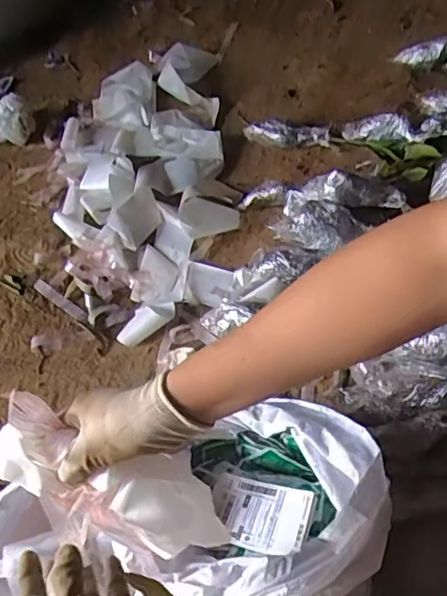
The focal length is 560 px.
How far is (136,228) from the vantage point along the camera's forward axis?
1049 millimetres

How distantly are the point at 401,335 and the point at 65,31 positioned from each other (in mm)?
1439

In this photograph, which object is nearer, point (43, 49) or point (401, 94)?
point (401, 94)

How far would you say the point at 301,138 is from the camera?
1.103m

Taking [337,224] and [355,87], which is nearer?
[337,224]

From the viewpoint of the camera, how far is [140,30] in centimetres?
148.8

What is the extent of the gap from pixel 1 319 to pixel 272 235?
0.500 meters

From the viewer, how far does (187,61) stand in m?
1.317

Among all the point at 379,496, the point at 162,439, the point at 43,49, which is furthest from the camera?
the point at 43,49

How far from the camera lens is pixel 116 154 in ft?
3.753

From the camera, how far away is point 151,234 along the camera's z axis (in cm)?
105.3

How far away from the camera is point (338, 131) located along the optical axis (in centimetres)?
109.0

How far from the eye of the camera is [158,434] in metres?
0.422

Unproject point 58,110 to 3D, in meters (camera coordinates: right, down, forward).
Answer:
(-0.375, -0.428, 1.308)

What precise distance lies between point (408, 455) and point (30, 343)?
63.6 cm

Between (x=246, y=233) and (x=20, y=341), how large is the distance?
1.440 ft

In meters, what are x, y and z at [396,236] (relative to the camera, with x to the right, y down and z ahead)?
(0.103, -0.037, 0.329)

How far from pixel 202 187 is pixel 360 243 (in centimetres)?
73.8

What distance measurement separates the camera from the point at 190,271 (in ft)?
3.283

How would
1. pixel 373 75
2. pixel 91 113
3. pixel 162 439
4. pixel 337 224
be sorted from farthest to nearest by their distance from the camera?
pixel 91 113
pixel 373 75
pixel 337 224
pixel 162 439

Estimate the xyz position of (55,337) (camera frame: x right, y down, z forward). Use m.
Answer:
(-0.287, 0.068, 0.970)

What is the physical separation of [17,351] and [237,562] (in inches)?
22.53

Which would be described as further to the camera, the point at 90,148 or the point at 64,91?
the point at 64,91
